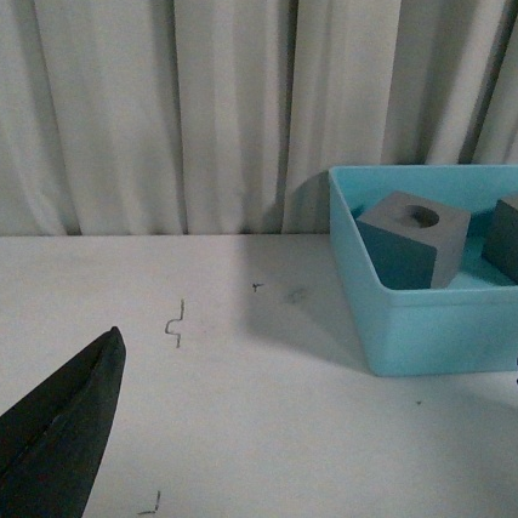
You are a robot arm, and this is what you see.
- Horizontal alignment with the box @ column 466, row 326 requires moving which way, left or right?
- Right, judging by the image.
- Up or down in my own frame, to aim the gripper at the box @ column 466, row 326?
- Shift down.
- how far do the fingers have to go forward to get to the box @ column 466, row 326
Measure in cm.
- About 22.5 cm along the axis.
